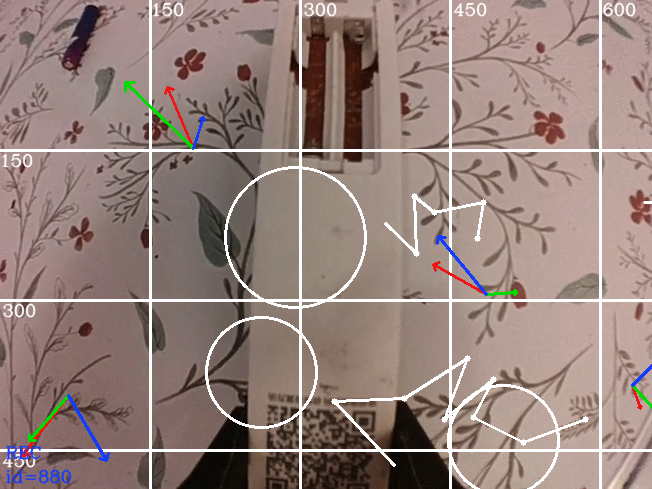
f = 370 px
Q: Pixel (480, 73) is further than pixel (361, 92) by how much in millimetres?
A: 45
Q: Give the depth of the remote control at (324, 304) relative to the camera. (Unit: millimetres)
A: 81
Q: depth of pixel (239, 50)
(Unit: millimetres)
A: 149
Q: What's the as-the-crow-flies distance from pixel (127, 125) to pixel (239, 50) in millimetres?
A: 62
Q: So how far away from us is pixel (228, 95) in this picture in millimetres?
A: 145
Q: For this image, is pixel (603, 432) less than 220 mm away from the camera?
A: Yes.
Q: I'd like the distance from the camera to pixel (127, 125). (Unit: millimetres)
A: 145
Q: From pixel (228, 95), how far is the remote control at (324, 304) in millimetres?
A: 109
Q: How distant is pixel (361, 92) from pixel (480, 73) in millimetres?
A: 82
